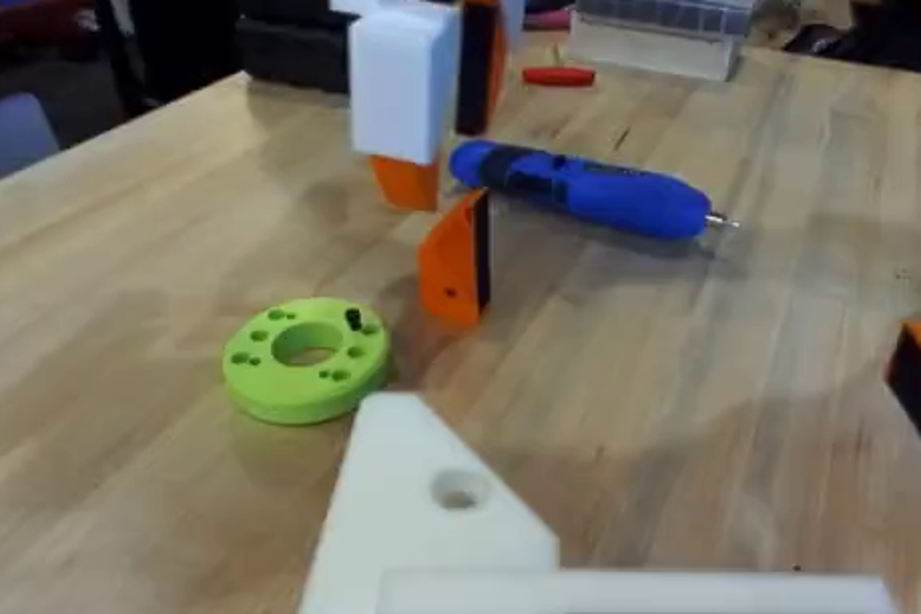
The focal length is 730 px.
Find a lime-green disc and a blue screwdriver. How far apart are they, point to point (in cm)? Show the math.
Lime-green disc: at (303, 358), depth ≈ 42.0 cm
Blue screwdriver: at (633, 199), depth ≈ 52.0 cm
Gap across the image ≈ 22.7 cm
Depth gap = 52.0 - 42.0 = 10.0 cm
Distance = sqrt(gap across the image^2 + depth gap^2) = sqrt(22.7^2 + 10.0^2) = 24.8 cm
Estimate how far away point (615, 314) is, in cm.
47.1
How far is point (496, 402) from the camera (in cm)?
40.2
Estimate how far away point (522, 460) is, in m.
0.370
